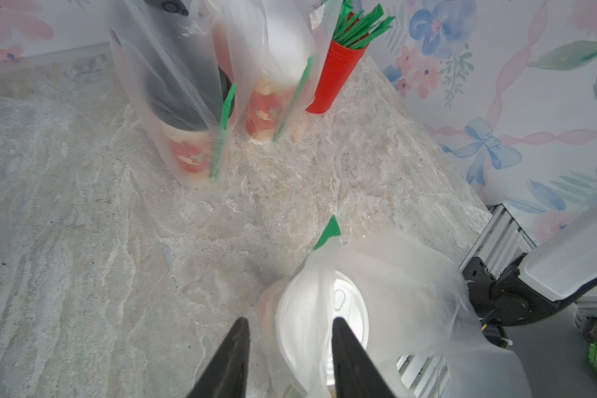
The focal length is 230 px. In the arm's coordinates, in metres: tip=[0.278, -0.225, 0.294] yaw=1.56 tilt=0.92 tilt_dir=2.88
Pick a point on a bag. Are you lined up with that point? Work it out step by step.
Bag: pixel (187, 32)
Spot straight below the gripper: (235, 310)
Error right in the image: about -0.071 m
Error up in the image: about 0.165 m
Image right, in the arm's axes = (cos(yaw), sin(yaw)) = (cos(1.56), sin(1.56)) = (0.011, 1.000)
Image up, in the arm's axes = (-sin(yaw), cos(yaw)) = (-1.000, 0.011)
Move = error right * image right + error up * image up = -0.071 * (0.011, 1.000) + 0.165 * (-1.000, 0.011) = (-0.166, -0.069) m
Goal = tip + move = (0.278, -0.225) + (-0.166, -0.069) = (0.112, -0.294) m
Distance to move = sqrt((-0.166)^2 + (-0.069)^2) = 0.180 m
Lined up (within 0.02 m)? 0.180 >= 0.02, so no
